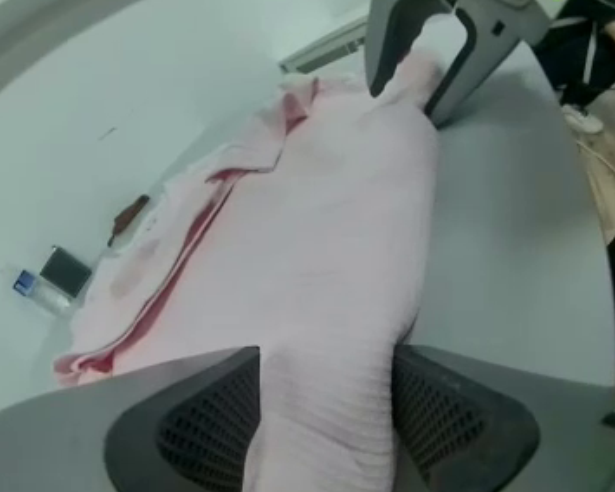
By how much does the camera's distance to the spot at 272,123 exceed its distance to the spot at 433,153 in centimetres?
8.1

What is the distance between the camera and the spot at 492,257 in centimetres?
10.9

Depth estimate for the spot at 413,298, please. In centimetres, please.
11.8

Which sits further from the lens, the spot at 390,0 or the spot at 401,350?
spot at 390,0

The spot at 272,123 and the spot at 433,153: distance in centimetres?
16.1

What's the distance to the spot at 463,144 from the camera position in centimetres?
16.2

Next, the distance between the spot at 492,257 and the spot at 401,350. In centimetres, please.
6.7

